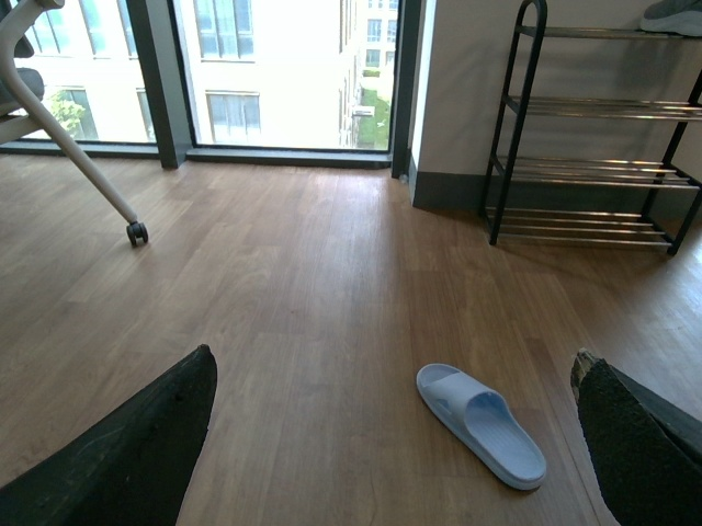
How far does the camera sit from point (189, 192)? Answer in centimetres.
148.3
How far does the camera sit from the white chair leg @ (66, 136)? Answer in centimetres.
94.0
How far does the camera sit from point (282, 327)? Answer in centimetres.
86.4
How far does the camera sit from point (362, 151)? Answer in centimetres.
180.6
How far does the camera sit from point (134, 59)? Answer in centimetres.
184.2
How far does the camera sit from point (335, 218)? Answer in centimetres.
129.8
